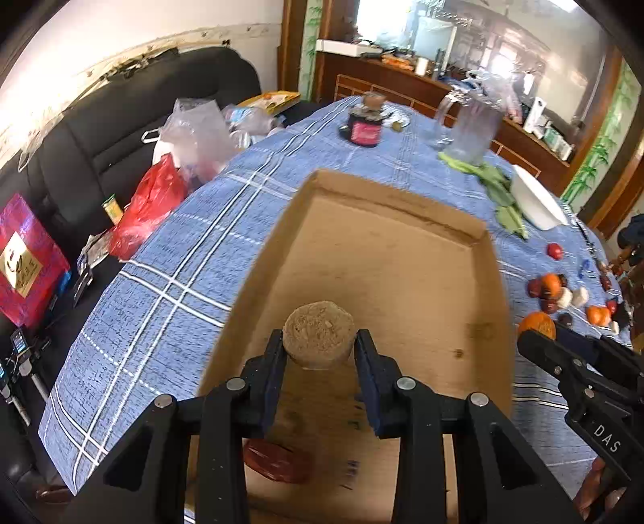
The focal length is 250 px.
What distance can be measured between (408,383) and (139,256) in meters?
0.242

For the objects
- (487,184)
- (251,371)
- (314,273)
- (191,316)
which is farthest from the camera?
(487,184)

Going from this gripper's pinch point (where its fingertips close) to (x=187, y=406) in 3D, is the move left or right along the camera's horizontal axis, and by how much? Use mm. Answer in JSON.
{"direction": "left", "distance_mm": 44}

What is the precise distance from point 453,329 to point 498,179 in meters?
0.356

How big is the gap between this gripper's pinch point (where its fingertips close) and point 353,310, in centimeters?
6.9

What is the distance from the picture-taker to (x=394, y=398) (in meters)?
0.070

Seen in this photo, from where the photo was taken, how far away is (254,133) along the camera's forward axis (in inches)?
30.60

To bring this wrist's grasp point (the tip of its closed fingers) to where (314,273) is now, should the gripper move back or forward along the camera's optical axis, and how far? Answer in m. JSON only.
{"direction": "forward", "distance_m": 0.081}

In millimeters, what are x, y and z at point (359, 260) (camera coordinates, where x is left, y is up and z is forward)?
(-35, 10, 225)

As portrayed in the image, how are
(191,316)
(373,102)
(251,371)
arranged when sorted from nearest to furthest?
(251,371), (191,316), (373,102)

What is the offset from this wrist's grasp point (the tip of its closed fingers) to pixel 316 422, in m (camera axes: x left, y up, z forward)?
(0.002, -0.066, 0.013)

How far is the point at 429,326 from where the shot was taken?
194 mm

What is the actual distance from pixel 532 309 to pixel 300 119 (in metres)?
1.041

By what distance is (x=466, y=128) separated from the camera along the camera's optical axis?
0.328 meters

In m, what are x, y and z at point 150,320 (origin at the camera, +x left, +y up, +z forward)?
(0.137, -0.039, 0.162)

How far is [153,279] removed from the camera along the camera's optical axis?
0.588ft

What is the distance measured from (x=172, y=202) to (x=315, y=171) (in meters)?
0.464

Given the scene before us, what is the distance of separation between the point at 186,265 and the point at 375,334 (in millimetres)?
170

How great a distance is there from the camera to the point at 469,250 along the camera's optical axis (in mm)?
255

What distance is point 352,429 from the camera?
0.142 metres

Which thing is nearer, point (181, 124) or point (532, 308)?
point (532, 308)

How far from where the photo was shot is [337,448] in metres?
0.134

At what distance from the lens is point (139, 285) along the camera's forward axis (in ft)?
0.569

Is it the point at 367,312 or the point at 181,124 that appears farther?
the point at 181,124

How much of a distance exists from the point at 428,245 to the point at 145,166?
929 millimetres

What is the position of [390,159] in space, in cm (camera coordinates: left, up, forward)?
(-10.9, 17.4, 34.8)

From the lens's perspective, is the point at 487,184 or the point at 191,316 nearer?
the point at 191,316
